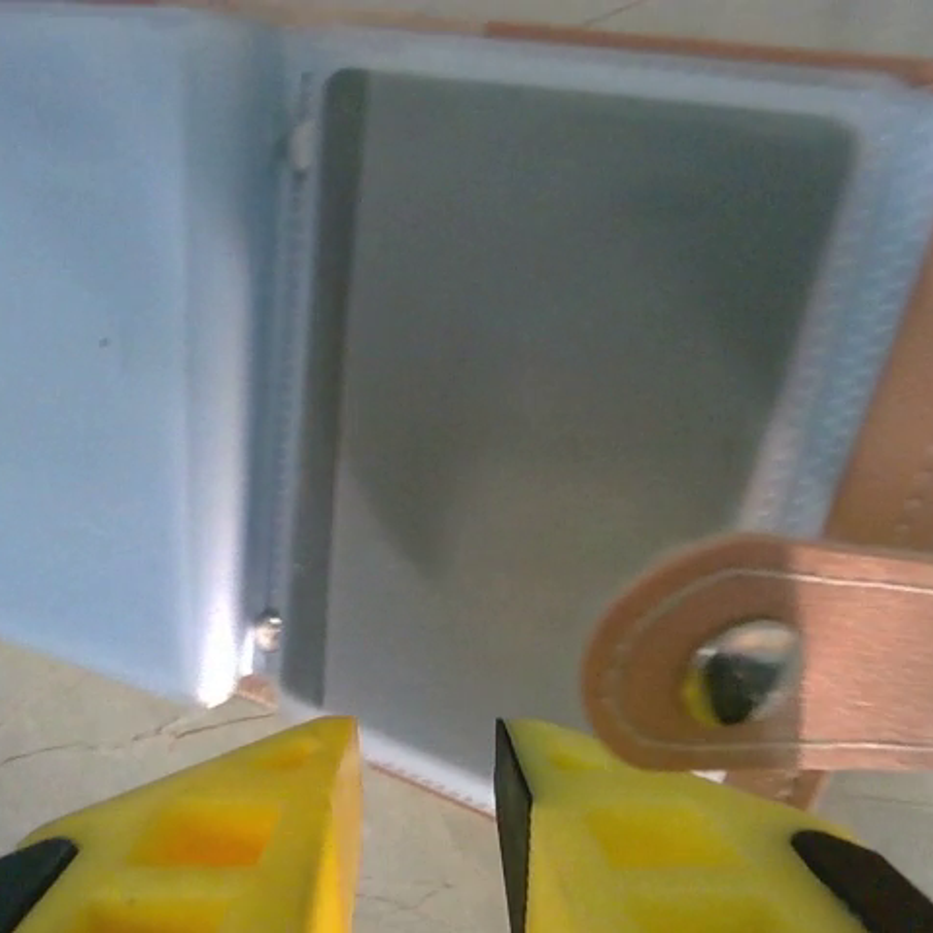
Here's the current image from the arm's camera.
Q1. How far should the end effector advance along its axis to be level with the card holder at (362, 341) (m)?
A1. Along where the gripper points, the separation between its tips and the card holder at (362, 341) is 0.021 metres.

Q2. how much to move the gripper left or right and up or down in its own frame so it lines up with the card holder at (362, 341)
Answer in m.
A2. To center the card holder at (362, 341) on the tool axis, the gripper moves 0.008 metres left and 0.046 metres up.

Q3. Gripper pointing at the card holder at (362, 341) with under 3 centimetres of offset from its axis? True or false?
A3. false

